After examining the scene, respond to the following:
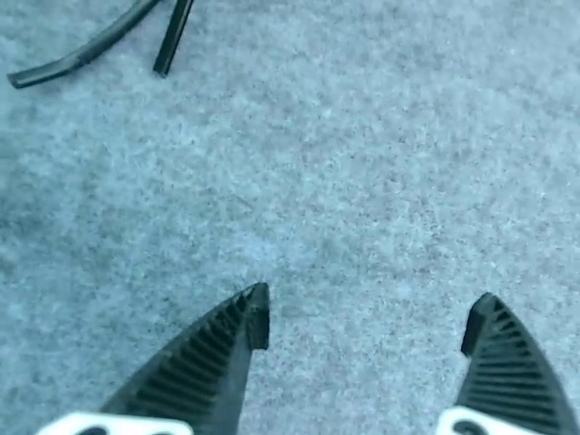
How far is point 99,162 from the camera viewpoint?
0.14m

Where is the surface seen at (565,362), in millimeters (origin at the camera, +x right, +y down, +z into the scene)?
(109, 59, 169)

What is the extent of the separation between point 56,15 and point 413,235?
15.8 centimetres

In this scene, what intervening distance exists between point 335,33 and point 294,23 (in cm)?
1.8

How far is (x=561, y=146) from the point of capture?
0.19 metres

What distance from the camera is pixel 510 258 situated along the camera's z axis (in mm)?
173

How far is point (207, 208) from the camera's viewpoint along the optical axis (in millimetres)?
146

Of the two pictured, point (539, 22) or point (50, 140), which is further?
point (539, 22)

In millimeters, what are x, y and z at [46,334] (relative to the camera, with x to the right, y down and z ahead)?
(-78, 36, 126)

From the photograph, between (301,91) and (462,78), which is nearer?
(301,91)

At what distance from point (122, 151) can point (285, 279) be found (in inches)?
2.87

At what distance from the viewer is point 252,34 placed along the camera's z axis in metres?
0.17

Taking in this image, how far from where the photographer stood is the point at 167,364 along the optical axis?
8.9cm

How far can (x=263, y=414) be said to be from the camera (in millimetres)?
136

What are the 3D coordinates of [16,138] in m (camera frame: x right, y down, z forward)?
(-0.095, -0.027, 0.136)

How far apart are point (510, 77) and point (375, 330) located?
13.7 centimetres

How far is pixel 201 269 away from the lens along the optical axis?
141 millimetres

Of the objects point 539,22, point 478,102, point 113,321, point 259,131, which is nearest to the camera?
point 113,321

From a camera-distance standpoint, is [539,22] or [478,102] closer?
[478,102]

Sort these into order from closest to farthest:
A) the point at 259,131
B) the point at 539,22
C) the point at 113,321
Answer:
the point at 113,321
the point at 259,131
the point at 539,22

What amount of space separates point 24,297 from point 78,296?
0.61 inches

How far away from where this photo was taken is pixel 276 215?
152 millimetres

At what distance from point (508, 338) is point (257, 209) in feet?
0.29
